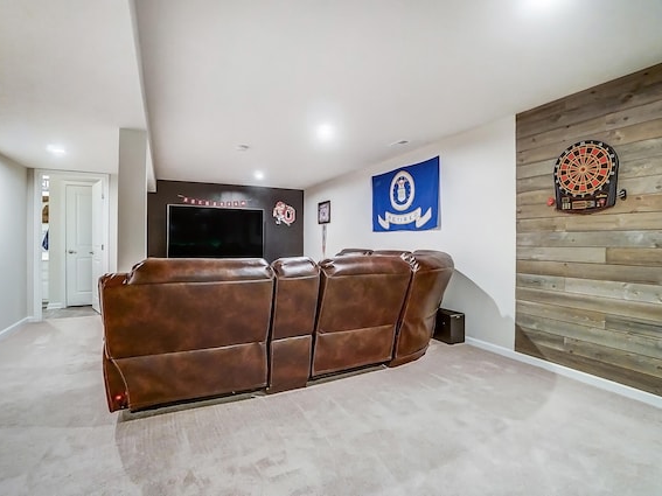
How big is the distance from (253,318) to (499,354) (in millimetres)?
2523

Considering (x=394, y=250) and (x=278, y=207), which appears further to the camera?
(x=278, y=207)

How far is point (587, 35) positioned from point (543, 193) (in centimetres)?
131

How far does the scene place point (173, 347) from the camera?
1.99 meters

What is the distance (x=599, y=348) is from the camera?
8.59 ft

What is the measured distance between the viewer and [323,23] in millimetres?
1889

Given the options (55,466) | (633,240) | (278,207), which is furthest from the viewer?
(278,207)

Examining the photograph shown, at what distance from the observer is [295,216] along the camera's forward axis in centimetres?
763

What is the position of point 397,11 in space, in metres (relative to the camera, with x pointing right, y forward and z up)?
(0.35, 1.79, 1.25)

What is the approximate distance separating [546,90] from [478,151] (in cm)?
94

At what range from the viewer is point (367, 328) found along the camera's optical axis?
2.66 metres

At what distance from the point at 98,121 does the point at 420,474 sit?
336 centimetres

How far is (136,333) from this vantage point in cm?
186

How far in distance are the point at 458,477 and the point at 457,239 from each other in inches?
109

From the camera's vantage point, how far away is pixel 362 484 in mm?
1460

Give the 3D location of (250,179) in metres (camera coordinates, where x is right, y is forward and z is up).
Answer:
(-1.57, 6.51, 1.33)

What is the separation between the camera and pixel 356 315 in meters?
2.54

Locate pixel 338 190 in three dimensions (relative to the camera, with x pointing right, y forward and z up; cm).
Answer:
(12, 632, 107)

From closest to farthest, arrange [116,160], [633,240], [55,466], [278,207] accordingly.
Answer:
[55,466] < [633,240] < [116,160] < [278,207]

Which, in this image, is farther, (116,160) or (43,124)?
(116,160)

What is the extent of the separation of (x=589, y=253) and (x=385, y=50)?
219 centimetres

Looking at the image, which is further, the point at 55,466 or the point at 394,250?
the point at 394,250

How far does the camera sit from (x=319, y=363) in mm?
2509
